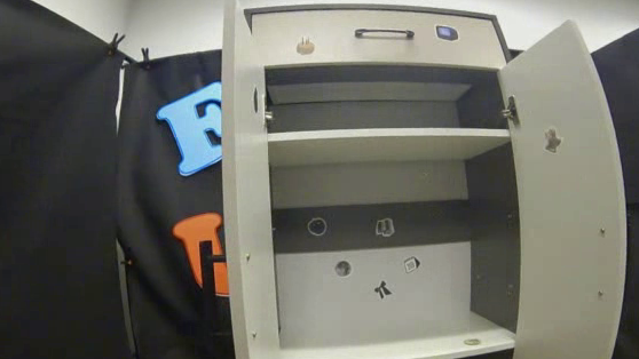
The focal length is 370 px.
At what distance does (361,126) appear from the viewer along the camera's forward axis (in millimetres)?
889

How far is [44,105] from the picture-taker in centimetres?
77.3

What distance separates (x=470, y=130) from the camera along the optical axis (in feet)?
2.08

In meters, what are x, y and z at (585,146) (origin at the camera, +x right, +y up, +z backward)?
(0.367, 0.065, -0.409)

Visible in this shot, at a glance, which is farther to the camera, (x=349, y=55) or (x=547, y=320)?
(x=349, y=55)

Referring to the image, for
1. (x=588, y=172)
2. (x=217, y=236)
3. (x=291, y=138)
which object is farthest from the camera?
(x=217, y=236)

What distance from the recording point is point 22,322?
60.0cm

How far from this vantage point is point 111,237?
981 mm

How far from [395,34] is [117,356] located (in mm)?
1226

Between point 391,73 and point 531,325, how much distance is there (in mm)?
610

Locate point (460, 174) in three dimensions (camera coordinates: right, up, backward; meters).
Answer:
(0.361, 0.022, -0.889)

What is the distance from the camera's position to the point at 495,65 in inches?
26.71

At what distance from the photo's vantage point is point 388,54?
0.67 m

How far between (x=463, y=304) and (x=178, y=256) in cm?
85.2

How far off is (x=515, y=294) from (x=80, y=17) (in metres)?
1.80

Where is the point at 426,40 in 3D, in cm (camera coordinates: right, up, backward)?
(21.7, 32.7, -67.7)

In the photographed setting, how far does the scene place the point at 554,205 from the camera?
1.598 feet

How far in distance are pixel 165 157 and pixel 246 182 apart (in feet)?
2.79

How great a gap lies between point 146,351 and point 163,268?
34.1 centimetres

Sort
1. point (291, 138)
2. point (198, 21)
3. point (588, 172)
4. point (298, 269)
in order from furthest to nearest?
point (198, 21) → point (298, 269) → point (291, 138) → point (588, 172)

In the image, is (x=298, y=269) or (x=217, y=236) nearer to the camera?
(x=298, y=269)

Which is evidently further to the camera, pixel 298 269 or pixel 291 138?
pixel 298 269

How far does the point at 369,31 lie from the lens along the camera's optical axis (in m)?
0.66
